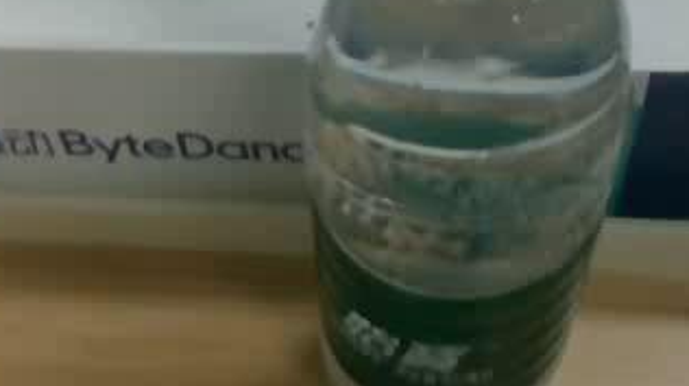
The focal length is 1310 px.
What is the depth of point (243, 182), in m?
0.359
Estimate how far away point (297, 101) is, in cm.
32.2
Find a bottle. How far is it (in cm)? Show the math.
Location: (469, 81)
Edge pixels: (308, 122), (624, 122)
Size in pixels = 624 - 308 = 316 px
Actual size ≈ 5.9 cm
Distance = focal length · actual size / size in pixels = 1310 · 5.9 / 316 = 24.5 cm
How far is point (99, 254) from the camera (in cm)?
37.6
